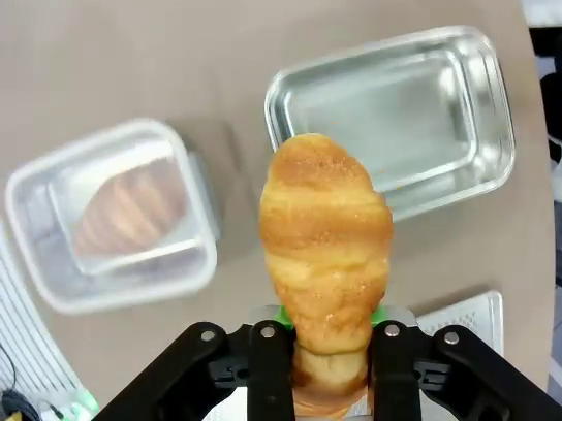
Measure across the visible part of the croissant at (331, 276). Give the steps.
True size ≈ 3.5 cm
Edges: (269, 274), (387, 279)
Apparent size = sqrt((387 - 269)^2 + (279 - 274)^2) = 118 px
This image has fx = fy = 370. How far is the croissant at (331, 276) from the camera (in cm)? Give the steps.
Distance = focal length * true size / apparent size = 370 * 3.5 / 118 = 11.0 cm
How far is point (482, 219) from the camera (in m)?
0.35
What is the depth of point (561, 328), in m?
1.52
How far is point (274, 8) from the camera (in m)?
0.29
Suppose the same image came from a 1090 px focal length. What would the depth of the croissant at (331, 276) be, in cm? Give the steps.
Distance = focal length * true size / apparent size = 1090 * 3.5 / 118 = 32.3 cm
